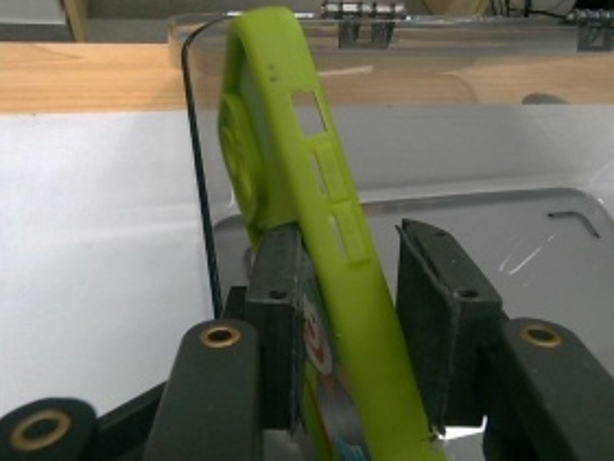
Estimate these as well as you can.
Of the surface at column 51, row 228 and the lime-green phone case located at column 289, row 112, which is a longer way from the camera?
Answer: the surface at column 51, row 228
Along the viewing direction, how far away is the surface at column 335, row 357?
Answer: about 10 cm
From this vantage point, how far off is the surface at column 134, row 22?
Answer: about 139 cm
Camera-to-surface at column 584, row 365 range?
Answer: about 7 cm
